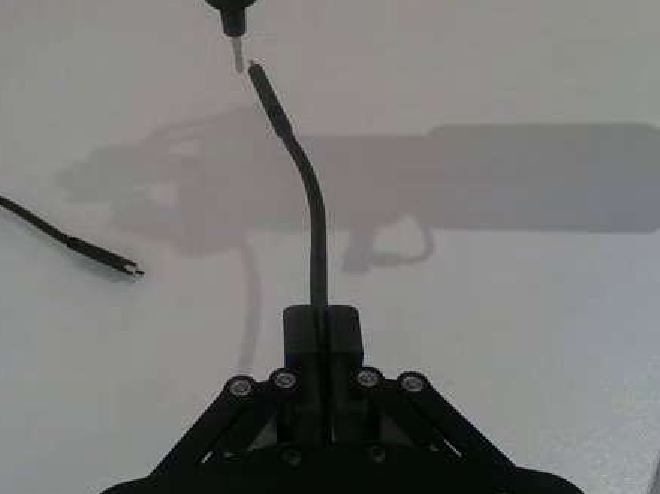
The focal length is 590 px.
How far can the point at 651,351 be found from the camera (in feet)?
0.758

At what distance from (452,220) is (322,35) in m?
0.180

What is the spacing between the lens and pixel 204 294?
0.243m

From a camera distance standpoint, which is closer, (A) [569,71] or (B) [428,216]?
(B) [428,216]

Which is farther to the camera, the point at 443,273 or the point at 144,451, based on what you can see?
the point at 443,273

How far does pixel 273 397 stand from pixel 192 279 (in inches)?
4.63

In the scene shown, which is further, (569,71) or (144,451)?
(569,71)

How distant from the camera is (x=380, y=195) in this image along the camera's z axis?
285 millimetres

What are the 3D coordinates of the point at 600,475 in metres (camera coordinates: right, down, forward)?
(0.090, 0.076, 0.197)

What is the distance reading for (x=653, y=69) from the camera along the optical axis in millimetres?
353

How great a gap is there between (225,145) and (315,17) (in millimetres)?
147

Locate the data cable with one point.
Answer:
(316, 210)

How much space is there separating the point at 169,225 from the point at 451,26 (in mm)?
238

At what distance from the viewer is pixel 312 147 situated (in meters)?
0.307

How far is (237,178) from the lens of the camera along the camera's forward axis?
29.1 centimetres

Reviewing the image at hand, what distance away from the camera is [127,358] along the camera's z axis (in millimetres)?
220

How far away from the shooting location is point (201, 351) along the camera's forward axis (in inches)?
8.79

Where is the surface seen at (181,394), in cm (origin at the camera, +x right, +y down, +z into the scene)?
(-5.4, 5.3, 21.0)
